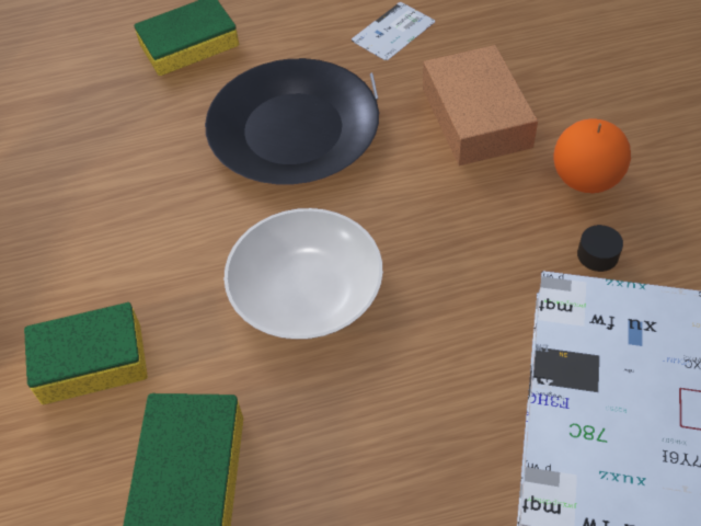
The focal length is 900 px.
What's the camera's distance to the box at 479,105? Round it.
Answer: 0.89 m
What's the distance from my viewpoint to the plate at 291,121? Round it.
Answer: 0.94 m
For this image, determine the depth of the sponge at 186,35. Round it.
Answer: 0.99 m
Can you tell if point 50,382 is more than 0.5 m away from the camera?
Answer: yes
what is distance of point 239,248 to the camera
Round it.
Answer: 0.82 m
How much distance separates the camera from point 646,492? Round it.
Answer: 0.66 m
